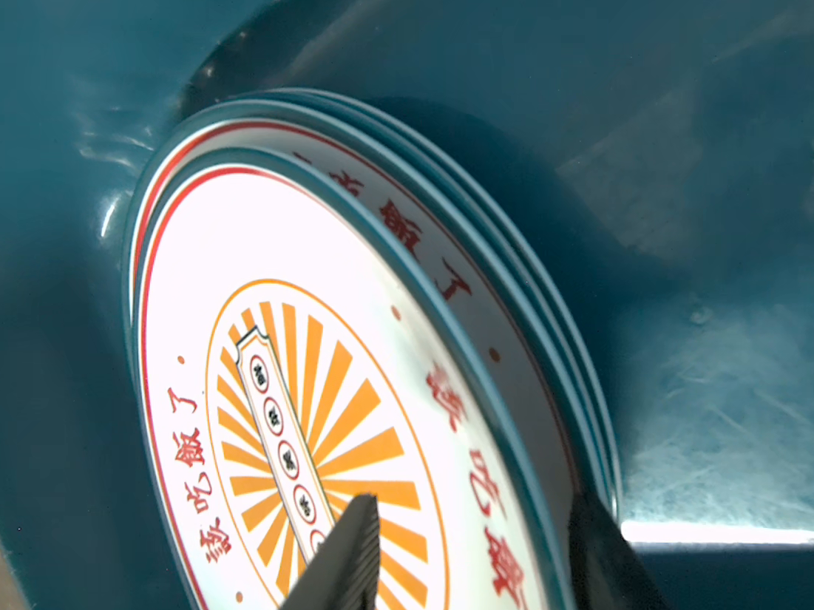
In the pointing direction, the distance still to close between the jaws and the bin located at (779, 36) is 3.5 cm.
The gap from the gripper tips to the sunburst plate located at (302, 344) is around 6.4 cm.
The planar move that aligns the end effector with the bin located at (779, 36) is 5.8 cm to the right and 7.7 cm up.
